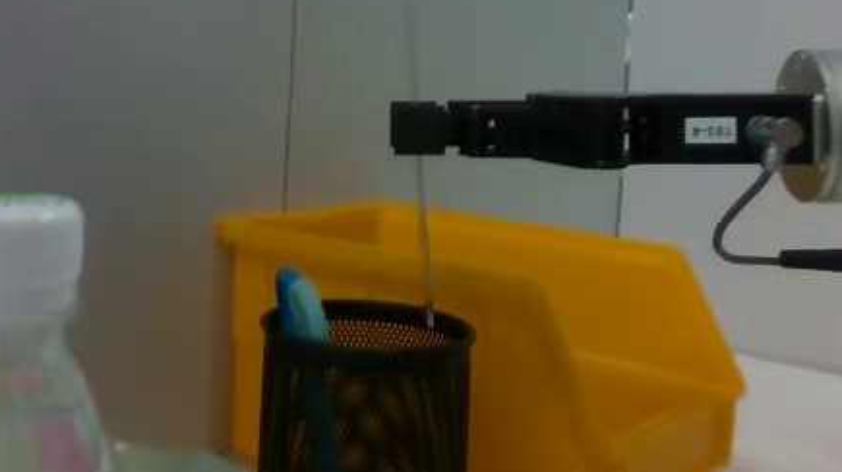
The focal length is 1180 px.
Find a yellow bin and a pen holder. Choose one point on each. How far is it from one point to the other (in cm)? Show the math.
Yellow bin: at (606, 385), depth ≈ 58.6 cm
Pen holder: at (362, 407), depth ≈ 42.2 cm
Gap in the image plane ≈ 13.3 cm
Depth gap = 58.6 - 42.2 = 16.4 cm
Straight-line distance = sqrt(gap in the image plane^2 + depth gap^2) = sqrt(13.3^2 + 16.4^2) = 21.1 cm
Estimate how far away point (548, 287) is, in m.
0.616
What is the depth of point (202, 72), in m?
0.577
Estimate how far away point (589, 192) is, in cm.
90.9
